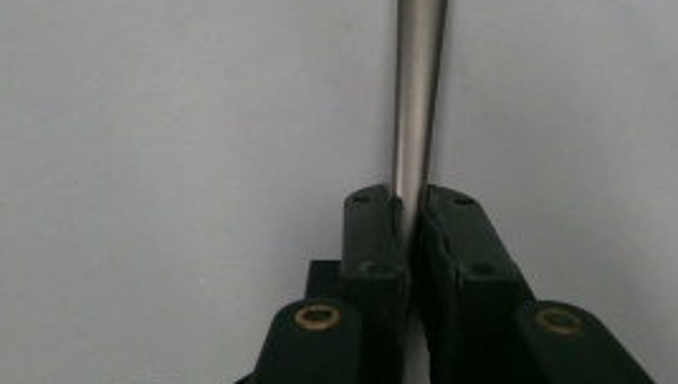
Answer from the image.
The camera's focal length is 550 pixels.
(1) How far away does the fork at column 423, row 39 sit from the point where this was shot (centimetres)? Just the number.
Solution: 11.8
(2) What's the distance to the spot at pixel column 79, row 261 from the camera position (centimetres)? Just the number.
Solution: 11.0
(3) the depth at the spot at pixel column 201, row 99 (centimetres)? Just the number.
Solution: 11.9
(4) Estimate how far from the lens the spot at pixel column 94, row 89 is. (in centimetres) Just the number.
Solution: 11.9
(5) What's the length of the vector from the spot at pixel column 94, row 89 to the fork at column 423, row 39 (centimetres)? Just the number.
Solution: 7.2
